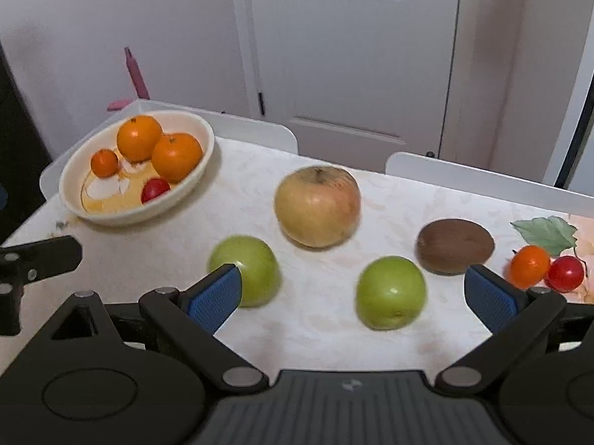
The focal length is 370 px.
ok so the yellow apple and the red cherry tomato, which one is further away from the camera in this shot
(A) the yellow apple
(B) the red cherry tomato
B
Is the breadth of the yellow apple smaller than 15 cm?
(A) No
(B) Yes
B
When you look at this picture and think about how far things are from the camera, which would you say is nearer, the cream bowl or the kiwi?
(A) the kiwi
(B) the cream bowl
A
the kiwi, width
(A) 5 cm
(B) 3 cm
A
